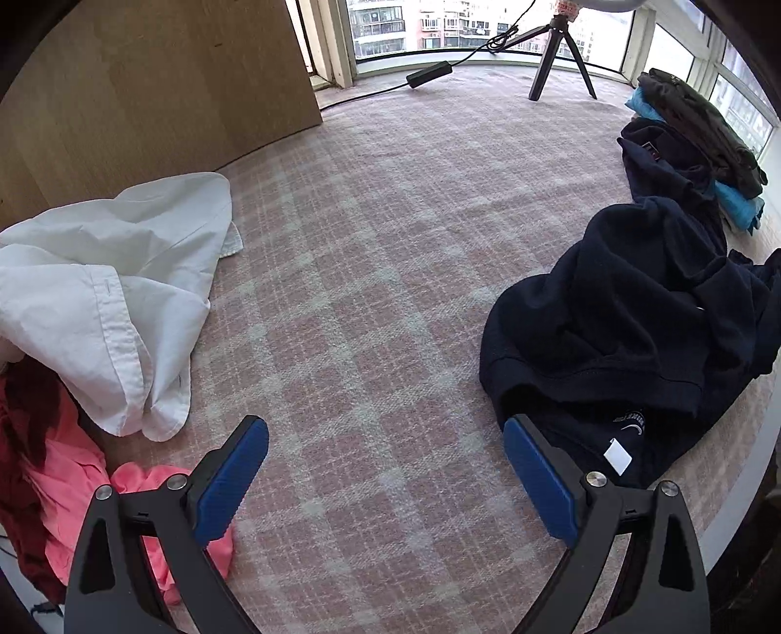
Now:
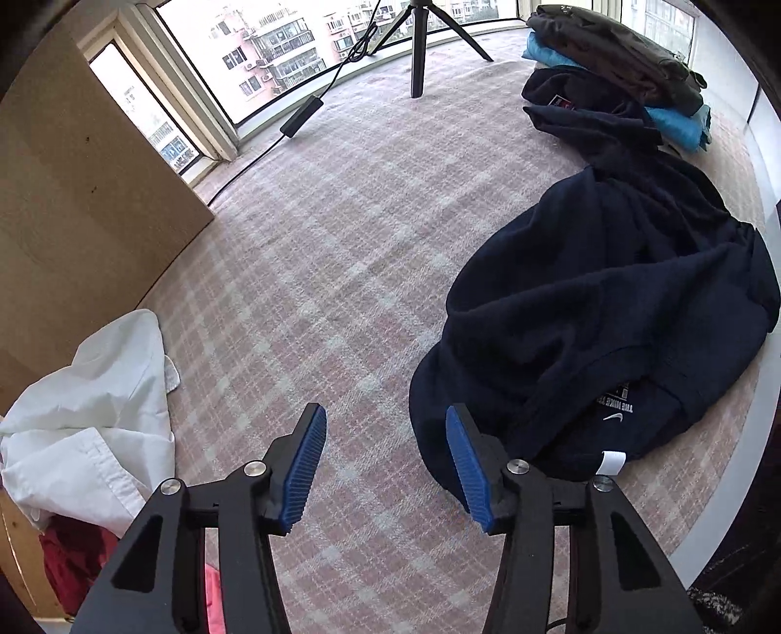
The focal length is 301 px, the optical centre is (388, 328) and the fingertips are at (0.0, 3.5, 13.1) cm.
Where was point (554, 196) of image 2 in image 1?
[652, 206]
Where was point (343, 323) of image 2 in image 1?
[463, 237]
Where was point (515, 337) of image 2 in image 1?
[618, 302]
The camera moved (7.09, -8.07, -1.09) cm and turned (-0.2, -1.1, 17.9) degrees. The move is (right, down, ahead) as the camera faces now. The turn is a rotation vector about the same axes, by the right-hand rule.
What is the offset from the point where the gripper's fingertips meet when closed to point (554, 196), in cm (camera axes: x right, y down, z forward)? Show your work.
In image 1: (652, 206)
Lens distortion: too large to triangulate
Depth by eye: about 17.5 cm
Right of the camera: about 11.8 cm
Down from the camera: about -9.4 cm
From the fingertips = (right, down, depth) - fingertips = (11.8, -9.4, 17.5) - (0.0, 3.5, 13.1) = (11.8, -12.9, 4.4) cm
Between the fingers? no
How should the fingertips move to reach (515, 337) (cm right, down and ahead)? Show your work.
In image 1: (618, 302)
Lens distortion: too large to triangulate
Depth by eye: about 15.4 cm
Right of the camera: about 7.0 cm
Down from the camera: about 0.5 cm
From the fingertips = (right, down, depth) - fingertips = (7.0, 0.5, 15.4) - (0.0, 3.5, 13.1) = (7.0, -3.0, 2.3) cm
Between the fingers? no
